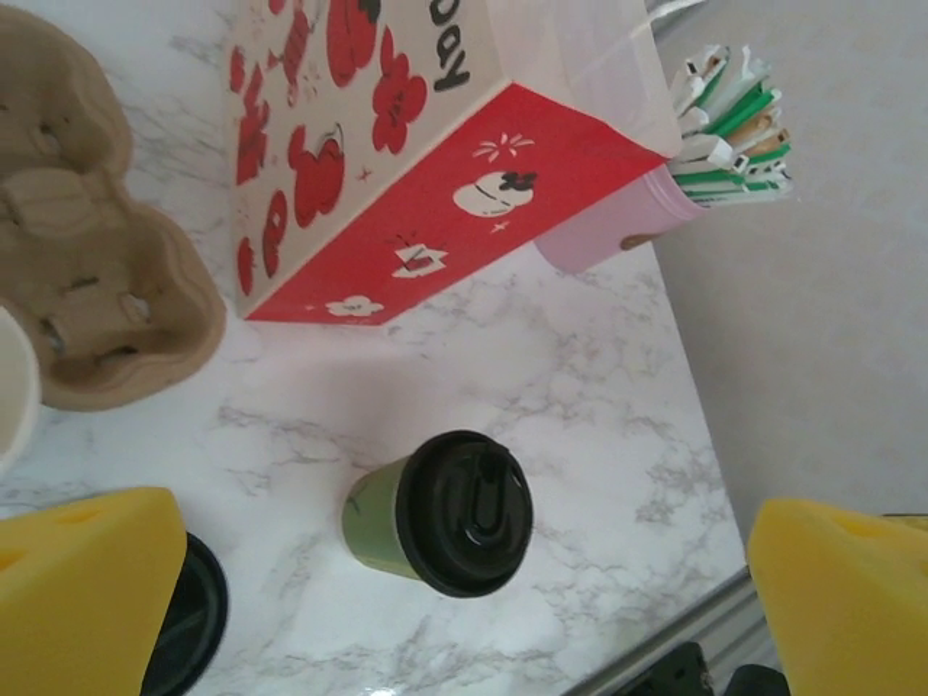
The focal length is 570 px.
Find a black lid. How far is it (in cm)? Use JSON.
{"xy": [466, 499], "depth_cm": 29.8}
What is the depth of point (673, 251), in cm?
78.5
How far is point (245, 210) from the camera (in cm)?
37.7
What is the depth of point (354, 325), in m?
0.431
